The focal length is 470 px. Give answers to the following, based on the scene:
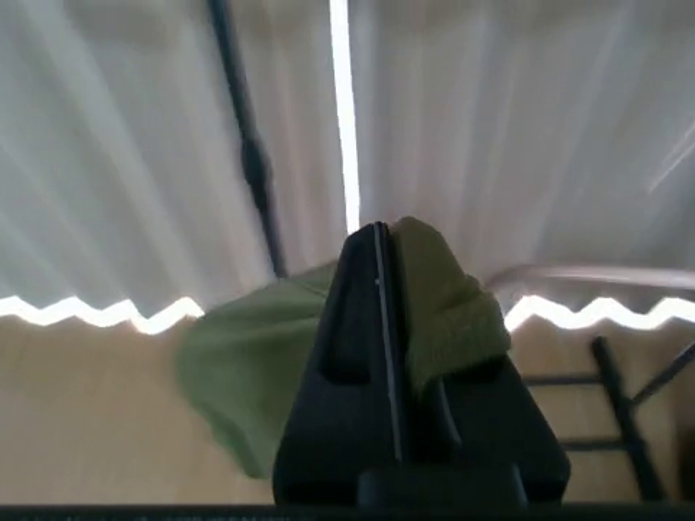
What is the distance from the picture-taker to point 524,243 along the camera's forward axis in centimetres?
102.2

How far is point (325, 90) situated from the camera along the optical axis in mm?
762

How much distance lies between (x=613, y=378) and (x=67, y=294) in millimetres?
1429

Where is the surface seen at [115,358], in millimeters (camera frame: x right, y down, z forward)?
(-620, 260, 1262)

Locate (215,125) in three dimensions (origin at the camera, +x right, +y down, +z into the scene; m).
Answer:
(-0.229, -0.234, 0.816)

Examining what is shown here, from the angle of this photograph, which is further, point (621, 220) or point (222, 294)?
point (222, 294)

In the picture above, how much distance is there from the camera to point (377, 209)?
96.5 centimetres

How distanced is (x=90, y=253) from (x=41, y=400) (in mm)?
412

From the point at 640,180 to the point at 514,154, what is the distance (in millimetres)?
261

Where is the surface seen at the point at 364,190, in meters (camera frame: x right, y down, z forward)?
(0.032, -0.138, 0.925)

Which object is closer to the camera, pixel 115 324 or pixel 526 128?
pixel 526 128

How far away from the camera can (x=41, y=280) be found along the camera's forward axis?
1.24m

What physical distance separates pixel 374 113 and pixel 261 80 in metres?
0.19

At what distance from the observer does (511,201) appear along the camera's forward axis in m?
0.94

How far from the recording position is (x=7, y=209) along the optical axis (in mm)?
1025

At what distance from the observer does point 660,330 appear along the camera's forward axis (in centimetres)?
120.9

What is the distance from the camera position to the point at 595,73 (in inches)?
28.36

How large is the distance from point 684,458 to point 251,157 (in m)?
1.12

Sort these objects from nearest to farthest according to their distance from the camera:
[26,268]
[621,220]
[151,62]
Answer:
[151,62] → [621,220] → [26,268]

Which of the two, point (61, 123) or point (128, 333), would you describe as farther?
point (128, 333)

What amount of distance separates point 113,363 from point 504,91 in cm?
114.4

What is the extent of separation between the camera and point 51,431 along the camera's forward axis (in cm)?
115.1

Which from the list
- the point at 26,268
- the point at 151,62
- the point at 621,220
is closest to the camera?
the point at 151,62
